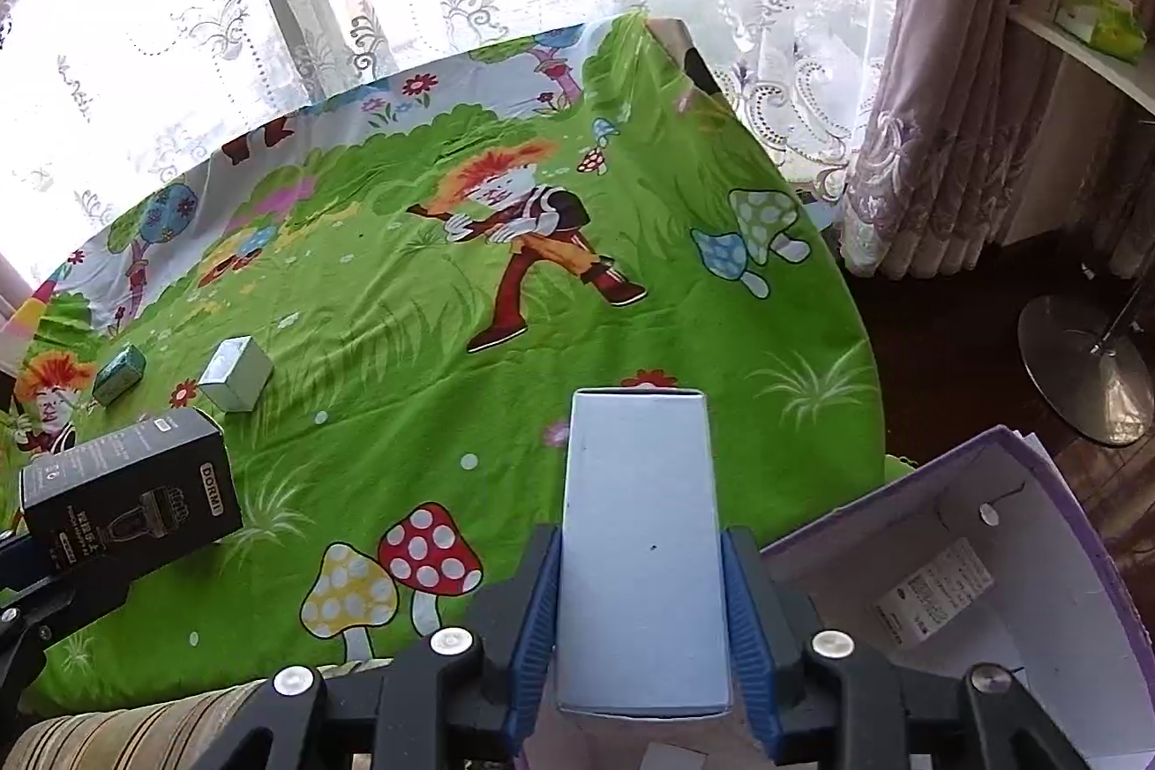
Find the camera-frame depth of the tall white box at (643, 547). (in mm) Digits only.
114
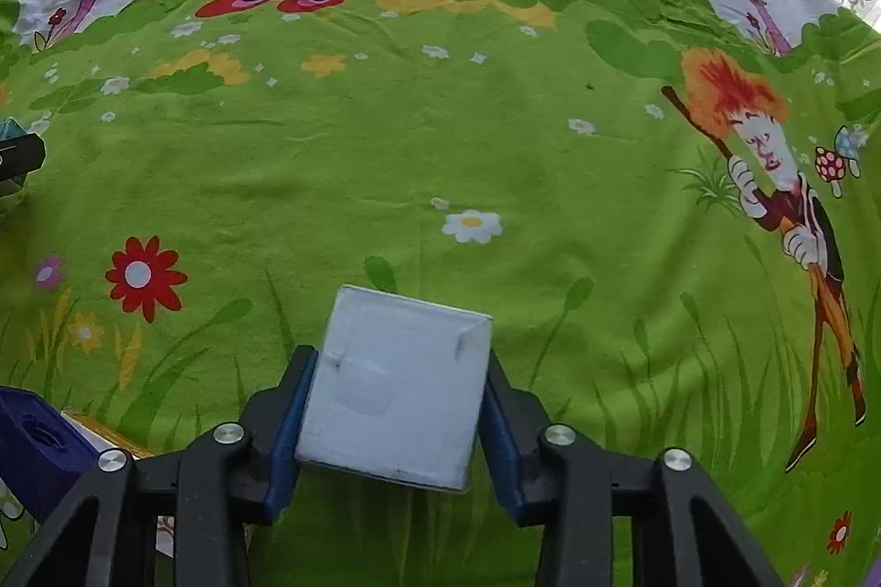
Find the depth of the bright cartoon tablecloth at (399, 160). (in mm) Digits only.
157
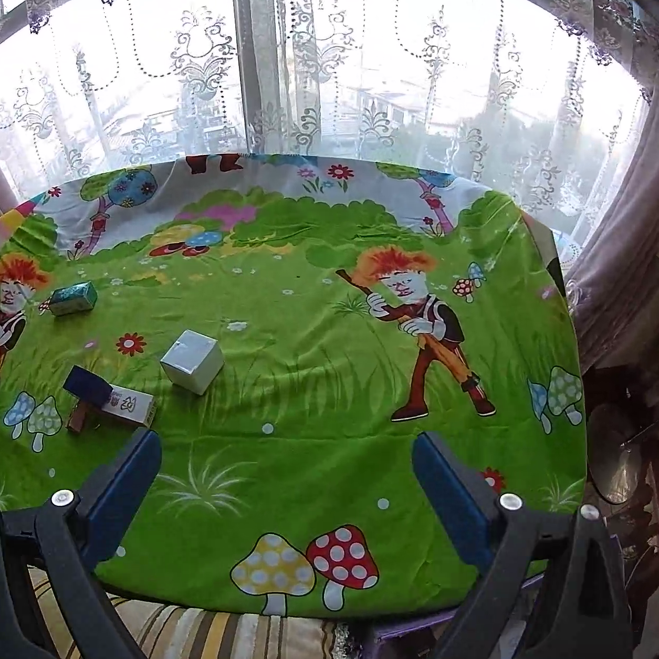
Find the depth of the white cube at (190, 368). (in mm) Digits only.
279
